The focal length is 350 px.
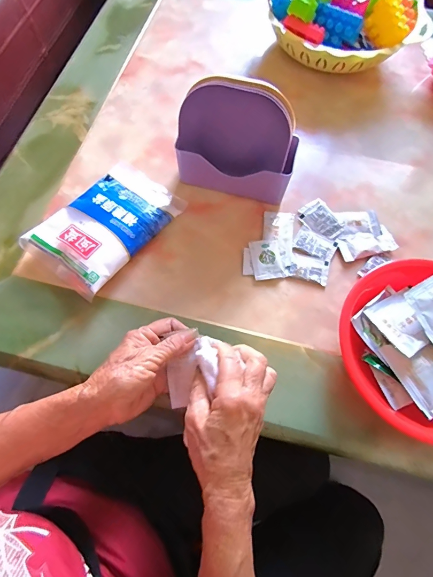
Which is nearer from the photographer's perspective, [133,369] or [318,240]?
[133,369]

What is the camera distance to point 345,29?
0.49 metres

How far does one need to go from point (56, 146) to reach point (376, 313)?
18.56 inches

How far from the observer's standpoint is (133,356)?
32.3 centimetres

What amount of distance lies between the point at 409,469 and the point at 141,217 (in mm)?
399

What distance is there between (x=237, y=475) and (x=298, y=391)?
0.414ft

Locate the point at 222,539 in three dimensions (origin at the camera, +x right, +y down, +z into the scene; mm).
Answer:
(4, 190, 266)

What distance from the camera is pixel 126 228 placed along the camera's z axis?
0.41 metres

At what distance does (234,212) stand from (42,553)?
0.39m

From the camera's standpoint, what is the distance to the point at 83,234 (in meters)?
0.41

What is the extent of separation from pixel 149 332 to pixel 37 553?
0.622ft

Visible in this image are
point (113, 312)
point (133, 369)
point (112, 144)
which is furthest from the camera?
point (112, 144)

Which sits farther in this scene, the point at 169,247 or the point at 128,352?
the point at 169,247

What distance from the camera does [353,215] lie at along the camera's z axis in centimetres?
45.3

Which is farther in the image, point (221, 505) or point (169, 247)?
point (169, 247)

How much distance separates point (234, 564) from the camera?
262mm

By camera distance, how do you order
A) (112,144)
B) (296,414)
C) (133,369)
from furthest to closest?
1. (112,144)
2. (296,414)
3. (133,369)

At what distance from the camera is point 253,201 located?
46.2 cm

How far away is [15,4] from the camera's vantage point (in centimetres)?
83.3

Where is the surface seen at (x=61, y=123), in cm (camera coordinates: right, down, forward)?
(-22.6, -24.0, 51.0)

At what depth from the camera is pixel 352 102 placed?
54.4 cm

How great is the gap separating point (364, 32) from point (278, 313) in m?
0.44

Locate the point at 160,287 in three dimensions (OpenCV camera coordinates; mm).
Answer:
(-66, -2, 415)
